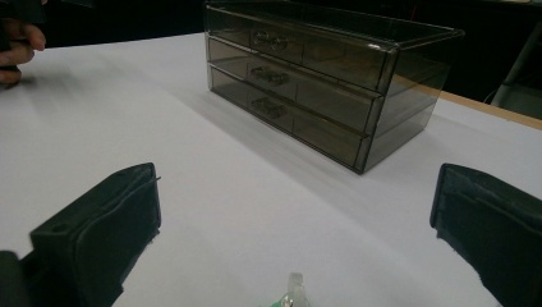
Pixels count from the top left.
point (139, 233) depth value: 73 mm
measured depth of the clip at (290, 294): 141 mm
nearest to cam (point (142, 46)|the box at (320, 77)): The box at (320, 77)
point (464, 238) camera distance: 74 mm
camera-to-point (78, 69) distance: 412 mm
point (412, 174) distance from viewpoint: 234 mm
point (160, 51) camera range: 517 mm
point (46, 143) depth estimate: 246 mm
